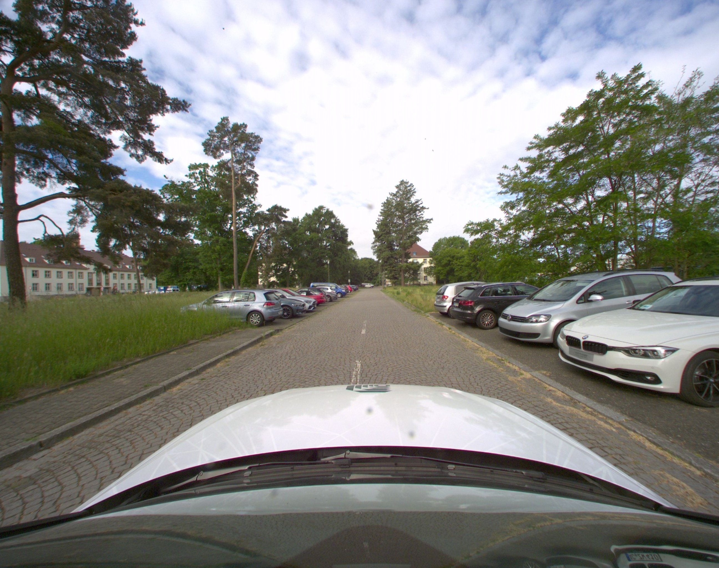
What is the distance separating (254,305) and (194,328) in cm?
309

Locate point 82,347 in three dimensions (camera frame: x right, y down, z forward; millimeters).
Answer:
(-5246, 1185, 5005)

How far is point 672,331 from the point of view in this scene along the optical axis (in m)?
3.36

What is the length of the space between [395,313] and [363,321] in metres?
2.82

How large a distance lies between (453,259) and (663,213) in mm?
68013

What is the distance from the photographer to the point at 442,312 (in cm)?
1262

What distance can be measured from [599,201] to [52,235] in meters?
23.3

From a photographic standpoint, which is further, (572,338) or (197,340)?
(197,340)

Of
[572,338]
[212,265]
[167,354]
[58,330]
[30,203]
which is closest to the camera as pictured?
[572,338]

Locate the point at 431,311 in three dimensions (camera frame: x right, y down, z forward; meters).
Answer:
(3.52, 1.49, 14.16)

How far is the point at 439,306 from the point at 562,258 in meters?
7.64

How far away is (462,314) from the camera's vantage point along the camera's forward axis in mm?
8702

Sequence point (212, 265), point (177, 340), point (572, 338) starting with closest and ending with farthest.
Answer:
point (572, 338) < point (177, 340) < point (212, 265)

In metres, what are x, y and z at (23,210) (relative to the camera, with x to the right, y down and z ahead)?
(-14.00, -2.90, 11.04)

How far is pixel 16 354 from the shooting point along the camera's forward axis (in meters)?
4.20

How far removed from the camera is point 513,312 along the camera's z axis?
6460 millimetres

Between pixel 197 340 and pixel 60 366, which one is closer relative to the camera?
pixel 60 366

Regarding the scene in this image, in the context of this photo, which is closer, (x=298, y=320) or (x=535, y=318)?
(x=535, y=318)

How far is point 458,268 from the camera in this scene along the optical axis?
7253 cm

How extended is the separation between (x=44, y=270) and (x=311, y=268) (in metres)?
80.7

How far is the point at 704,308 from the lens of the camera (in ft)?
12.3

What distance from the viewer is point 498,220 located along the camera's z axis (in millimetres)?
14017

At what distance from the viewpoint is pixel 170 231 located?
12.8m
